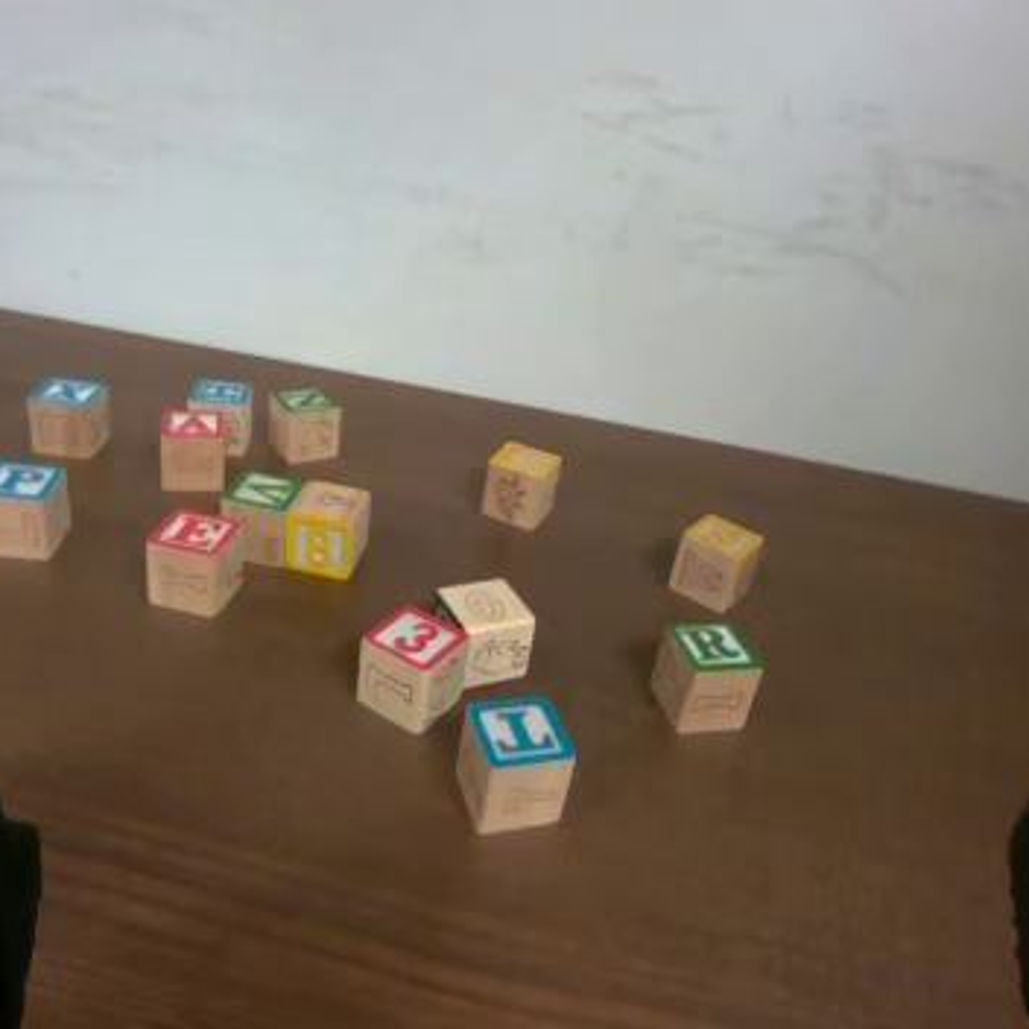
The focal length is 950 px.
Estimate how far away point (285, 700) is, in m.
0.359
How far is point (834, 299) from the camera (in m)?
0.572
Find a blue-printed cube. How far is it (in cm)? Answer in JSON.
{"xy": [24, 498], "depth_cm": 39.6}
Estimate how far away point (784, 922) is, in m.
0.302
